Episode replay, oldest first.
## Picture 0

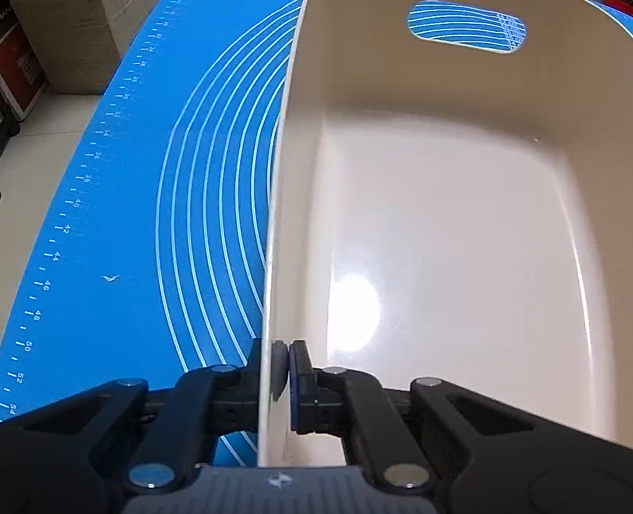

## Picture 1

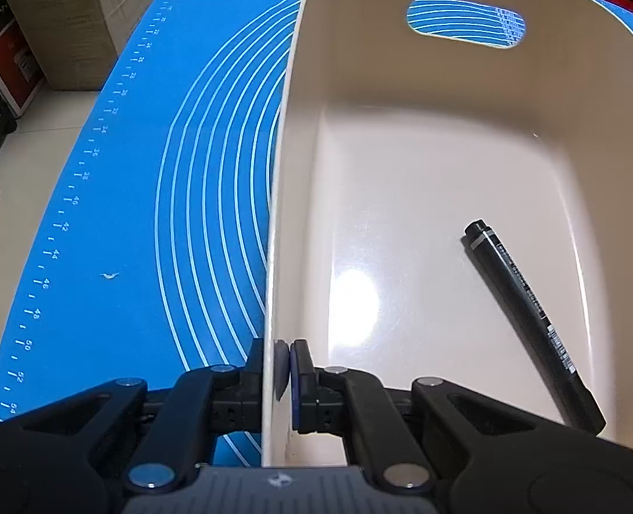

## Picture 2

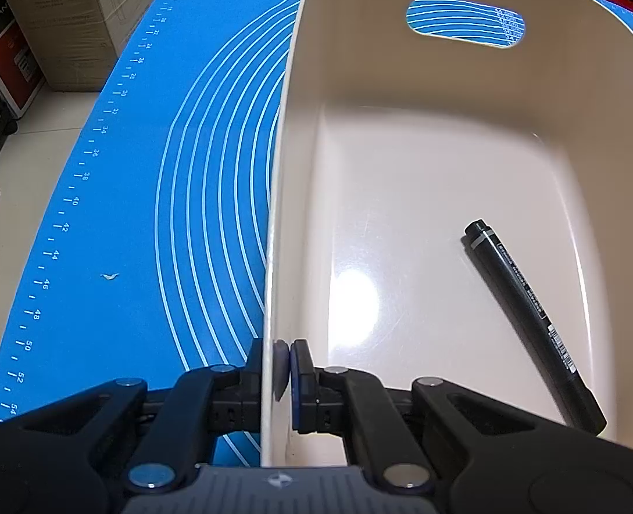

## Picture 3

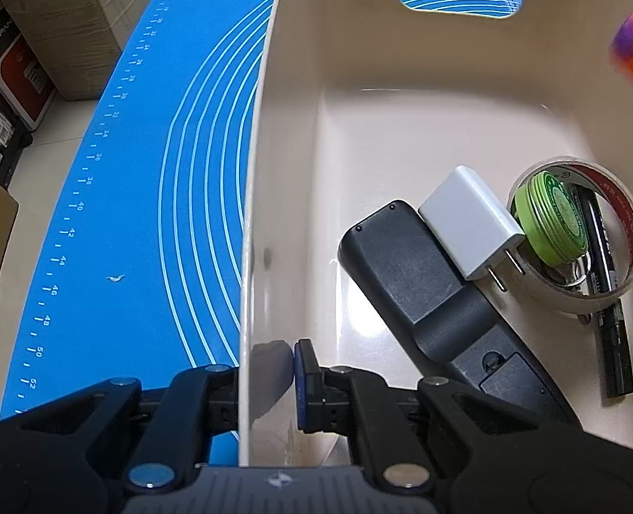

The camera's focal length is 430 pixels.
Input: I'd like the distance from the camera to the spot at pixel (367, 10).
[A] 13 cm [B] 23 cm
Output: B
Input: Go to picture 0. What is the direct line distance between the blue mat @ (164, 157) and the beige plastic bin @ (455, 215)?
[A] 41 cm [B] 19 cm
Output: B
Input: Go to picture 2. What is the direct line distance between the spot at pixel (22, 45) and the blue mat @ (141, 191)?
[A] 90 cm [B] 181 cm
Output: A
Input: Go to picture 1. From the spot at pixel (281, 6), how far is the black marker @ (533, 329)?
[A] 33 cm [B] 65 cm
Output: A
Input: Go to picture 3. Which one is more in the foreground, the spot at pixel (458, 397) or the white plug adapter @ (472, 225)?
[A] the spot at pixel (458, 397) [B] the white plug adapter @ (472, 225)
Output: A
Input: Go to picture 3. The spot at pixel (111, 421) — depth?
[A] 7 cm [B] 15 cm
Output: A
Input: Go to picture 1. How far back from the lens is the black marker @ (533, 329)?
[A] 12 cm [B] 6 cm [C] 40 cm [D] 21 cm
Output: D
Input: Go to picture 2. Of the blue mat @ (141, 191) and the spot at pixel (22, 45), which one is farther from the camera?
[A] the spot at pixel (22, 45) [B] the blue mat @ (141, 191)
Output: A
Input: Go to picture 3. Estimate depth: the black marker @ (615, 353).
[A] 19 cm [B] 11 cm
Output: A
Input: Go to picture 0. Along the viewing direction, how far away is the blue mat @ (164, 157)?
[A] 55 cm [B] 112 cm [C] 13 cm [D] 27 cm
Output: D
